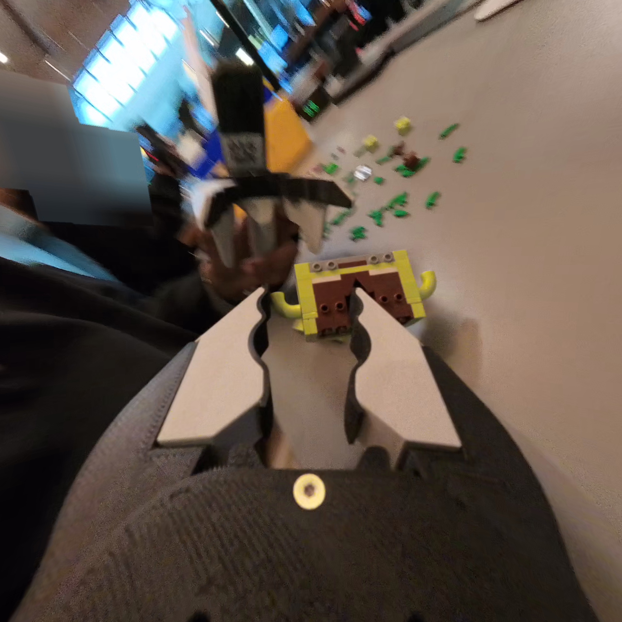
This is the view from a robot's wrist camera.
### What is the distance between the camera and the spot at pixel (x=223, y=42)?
180.2 inches

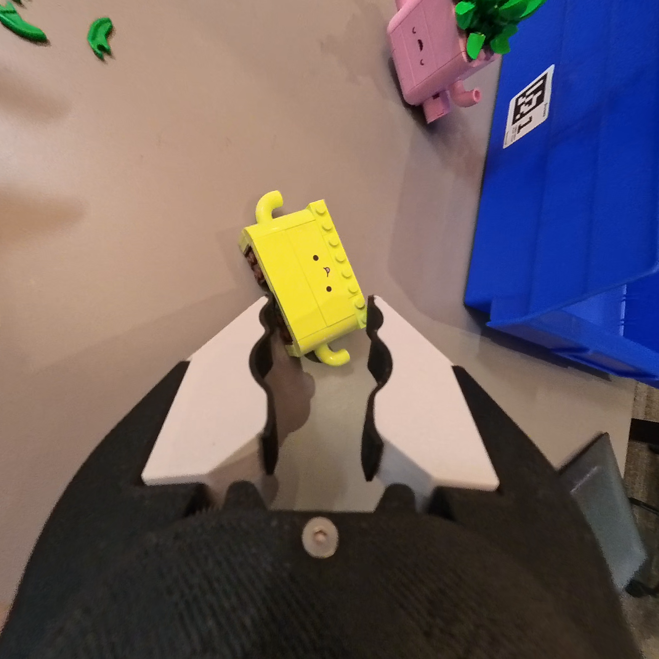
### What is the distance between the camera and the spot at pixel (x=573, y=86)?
6.8 inches

